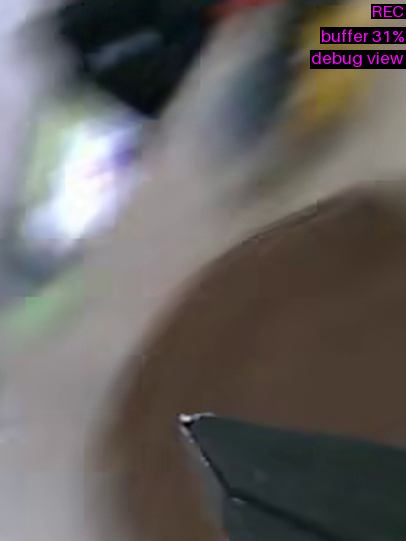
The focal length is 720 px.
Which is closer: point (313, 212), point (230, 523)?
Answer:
Point (230, 523).
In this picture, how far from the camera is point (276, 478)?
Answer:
3.2 in.
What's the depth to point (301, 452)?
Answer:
3.6 in.
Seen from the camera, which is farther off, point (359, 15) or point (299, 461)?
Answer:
Point (359, 15).
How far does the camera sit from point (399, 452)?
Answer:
3.5 in.
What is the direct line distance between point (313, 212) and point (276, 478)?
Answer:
14.7 in.
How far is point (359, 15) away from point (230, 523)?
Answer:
18.9 in.
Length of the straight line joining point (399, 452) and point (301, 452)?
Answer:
0.5 in.
